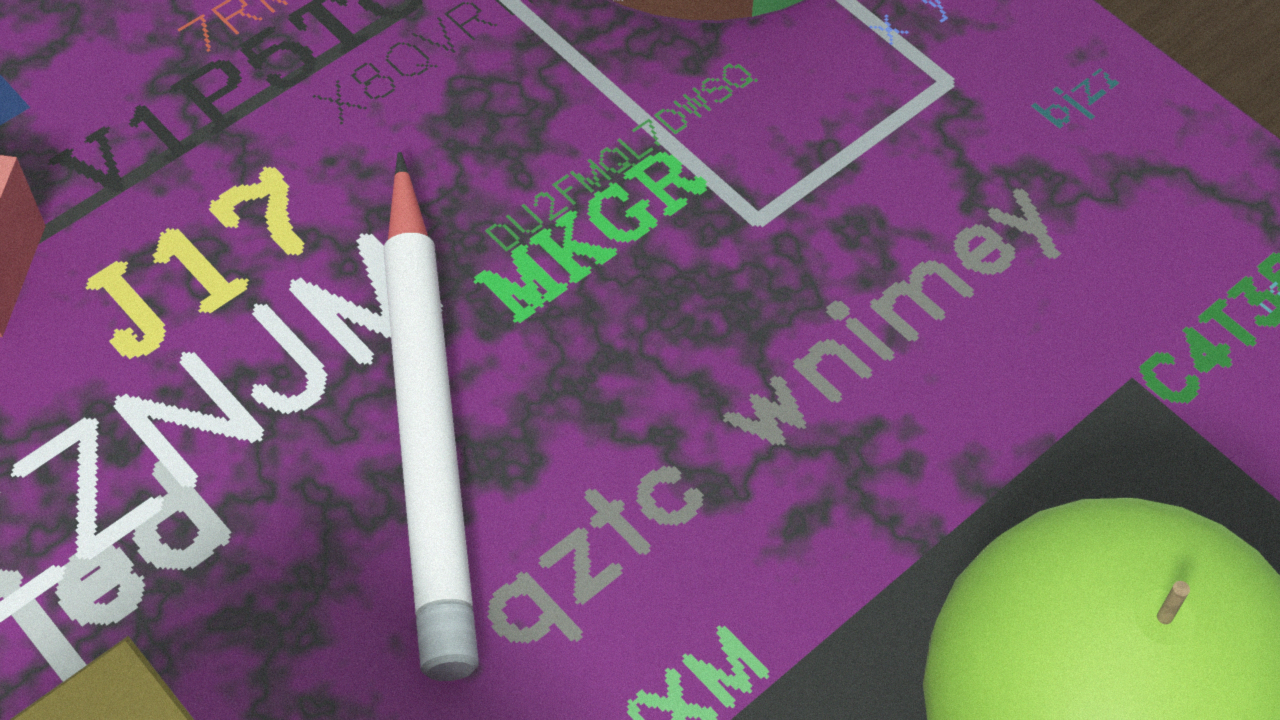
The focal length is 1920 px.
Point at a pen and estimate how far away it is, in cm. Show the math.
Position in the image: (428, 443)
Endpoints: (398, 418), (451, 414)
Span in the image = sqrt((451 - 398)**2 + (418 - 414)**2) = 53 px
Actual span ~ 1.0 cm
Distance = focal length * actual span / span in the image = 1920 * 1.0 / 53 = 36.2 cm
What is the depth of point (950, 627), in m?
0.31
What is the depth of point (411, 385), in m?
0.37
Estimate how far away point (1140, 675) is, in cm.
28.9
